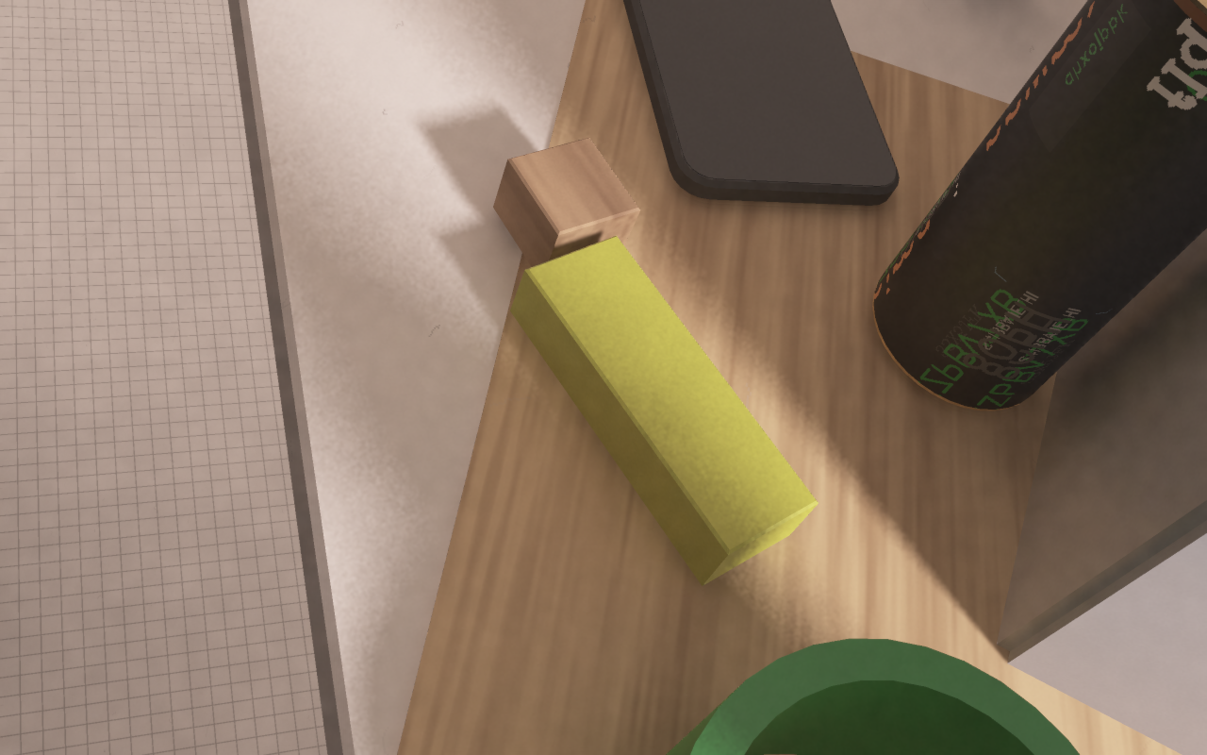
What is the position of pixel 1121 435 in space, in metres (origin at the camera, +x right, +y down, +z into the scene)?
(0.122, 0.014, 0.290)

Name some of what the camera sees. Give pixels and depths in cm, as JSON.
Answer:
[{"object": "block", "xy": [660, 408], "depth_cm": 28.7}]

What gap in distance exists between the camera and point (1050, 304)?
0.295 metres

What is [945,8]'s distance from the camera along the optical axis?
17.32 inches

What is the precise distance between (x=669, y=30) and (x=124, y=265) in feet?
2.538

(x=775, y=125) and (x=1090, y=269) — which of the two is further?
(x=775, y=125)

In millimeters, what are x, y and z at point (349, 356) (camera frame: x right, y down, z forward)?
(-61, -5, 295)

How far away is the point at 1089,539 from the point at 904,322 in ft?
0.251

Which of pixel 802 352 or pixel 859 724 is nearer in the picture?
pixel 859 724

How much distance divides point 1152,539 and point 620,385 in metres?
0.118

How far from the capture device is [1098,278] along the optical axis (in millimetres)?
286

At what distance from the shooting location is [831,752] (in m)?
0.267

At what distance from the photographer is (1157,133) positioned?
9.93 inches

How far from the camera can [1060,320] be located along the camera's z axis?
0.981 feet

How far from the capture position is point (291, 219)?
0.312 m

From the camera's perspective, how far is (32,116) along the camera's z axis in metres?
1.083

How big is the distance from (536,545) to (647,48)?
0.168 m

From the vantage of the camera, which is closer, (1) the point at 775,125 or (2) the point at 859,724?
(2) the point at 859,724
